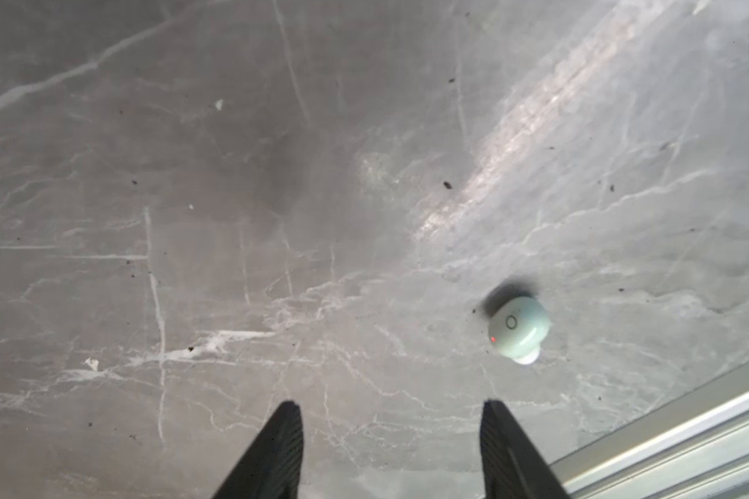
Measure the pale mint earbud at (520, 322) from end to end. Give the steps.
Actual span ≈ 2.1 cm
Edges: (506, 356), (531, 297)
Span in the image = √((531 − 506)² + (356 − 297)²) = 64 px
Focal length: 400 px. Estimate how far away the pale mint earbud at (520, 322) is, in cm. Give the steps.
Distance = focal length × actual span / span in the image = 400 × 2.1 / 64 = 13.1 cm
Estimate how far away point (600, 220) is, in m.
0.123
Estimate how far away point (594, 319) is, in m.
0.144
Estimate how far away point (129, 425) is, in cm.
19.5
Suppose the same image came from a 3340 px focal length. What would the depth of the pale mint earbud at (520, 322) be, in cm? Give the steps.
Distance = focal length × actual span / span in the image = 3340 × 2.1 / 64 = 109.6 cm
